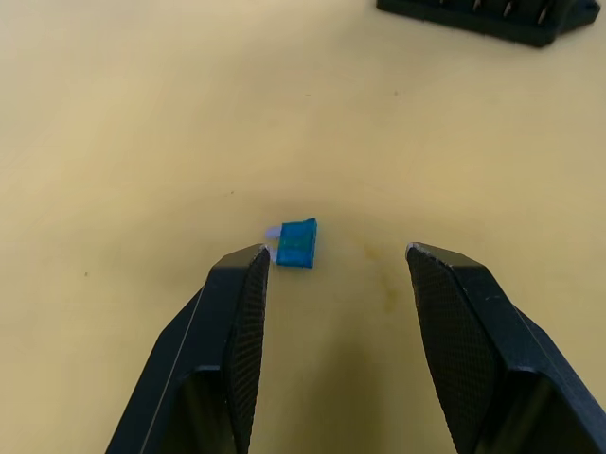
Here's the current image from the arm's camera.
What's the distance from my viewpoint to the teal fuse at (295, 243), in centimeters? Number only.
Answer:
12.6
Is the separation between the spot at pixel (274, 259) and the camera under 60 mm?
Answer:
no
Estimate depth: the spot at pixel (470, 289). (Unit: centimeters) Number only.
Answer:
6.8
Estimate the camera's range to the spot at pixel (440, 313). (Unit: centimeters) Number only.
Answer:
7.8
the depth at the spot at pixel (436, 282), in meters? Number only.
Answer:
0.080
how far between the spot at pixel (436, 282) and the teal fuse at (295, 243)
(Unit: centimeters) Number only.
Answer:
5.6
